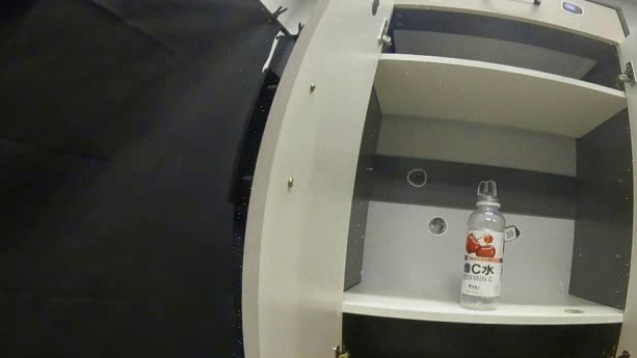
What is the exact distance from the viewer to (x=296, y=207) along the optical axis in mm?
276

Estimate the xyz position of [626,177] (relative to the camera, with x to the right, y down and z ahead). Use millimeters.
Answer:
(495, -27, 386)

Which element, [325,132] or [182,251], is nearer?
[325,132]

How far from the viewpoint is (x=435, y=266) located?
662 mm

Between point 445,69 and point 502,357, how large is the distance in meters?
0.690

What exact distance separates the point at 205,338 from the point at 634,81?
4.163 ft

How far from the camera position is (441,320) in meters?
0.387

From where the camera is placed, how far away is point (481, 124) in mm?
692

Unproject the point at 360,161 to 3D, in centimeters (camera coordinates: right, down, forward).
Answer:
(7.1, -3.4, 58.4)

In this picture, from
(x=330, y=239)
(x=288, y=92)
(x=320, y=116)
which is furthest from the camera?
(x=330, y=239)

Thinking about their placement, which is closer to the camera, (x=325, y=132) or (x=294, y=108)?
(x=294, y=108)

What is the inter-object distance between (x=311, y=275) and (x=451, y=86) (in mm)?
461

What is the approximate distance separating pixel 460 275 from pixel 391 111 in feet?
1.457

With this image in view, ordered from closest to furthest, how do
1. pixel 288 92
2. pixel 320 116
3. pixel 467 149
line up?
pixel 288 92 < pixel 320 116 < pixel 467 149

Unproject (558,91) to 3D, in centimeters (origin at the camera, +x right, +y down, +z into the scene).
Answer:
(39.3, -19.8, 46.5)

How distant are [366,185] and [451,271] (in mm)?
278

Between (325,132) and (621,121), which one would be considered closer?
(325,132)

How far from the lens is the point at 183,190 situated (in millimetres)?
886

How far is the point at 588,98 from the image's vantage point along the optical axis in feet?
1.452

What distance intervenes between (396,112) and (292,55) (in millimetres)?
525

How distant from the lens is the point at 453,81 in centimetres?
54.6

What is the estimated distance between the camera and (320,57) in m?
0.285

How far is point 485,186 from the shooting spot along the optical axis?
0.662m
